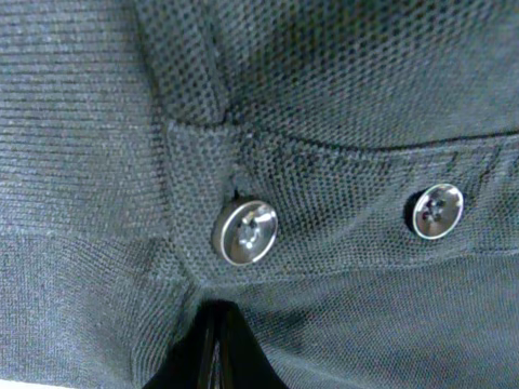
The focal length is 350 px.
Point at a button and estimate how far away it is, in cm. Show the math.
Position in the image: (438, 210)
Edges: (416, 232), (458, 190)
Span in pixels = sqrt((458 - 416)**2 + (232 - 190)**2) = 59 px
Actual span ~ 1.4 cm
Depth = focal length * actual span / span in pixels = 350 * 1.4 / 59 = 8.3 cm
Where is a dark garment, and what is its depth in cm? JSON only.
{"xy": [273, 90], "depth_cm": 6.1}
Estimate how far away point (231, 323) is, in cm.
7.8
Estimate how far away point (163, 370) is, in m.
0.061
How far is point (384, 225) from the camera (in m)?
0.081
